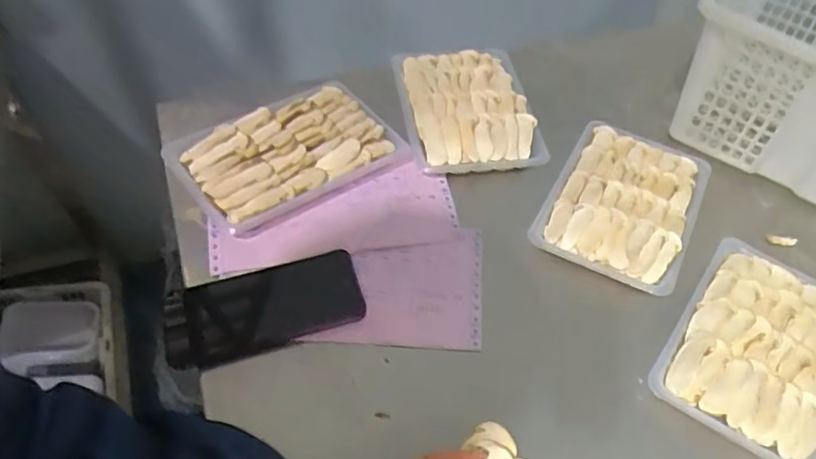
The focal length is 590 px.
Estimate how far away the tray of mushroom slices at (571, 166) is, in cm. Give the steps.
Edges: (554, 181), (691, 233)
Actual span ≈ 15.4 cm
Span in pixels = sqrt((691 - 554)^2 + (233 - 181)^2) = 147 px
Depth = focal length * actual span / span in pixels = 590 * 15.4 / 147 = 61.8 cm
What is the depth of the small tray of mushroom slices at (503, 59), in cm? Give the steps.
Edges: (391, 59), (548, 160)
Actual span ≈ 21.3 cm
Span in pixels = sqrt((548 - 391)^2 + (160 - 59)^2) = 187 px
Depth = focal length * actual span / span in pixels = 590 * 21.3 / 187 = 67.2 cm
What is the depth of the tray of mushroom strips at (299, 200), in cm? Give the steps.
Edges: (190, 196), (372, 110)
Actual span ≈ 20.8 cm
Span in pixels = sqrt((372 - 190)^2 + (196 - 110)^2) = 201 px
Depth = focal length * actual span / span in pixels = 590 * 20.8 / 201 = 61.1 cm
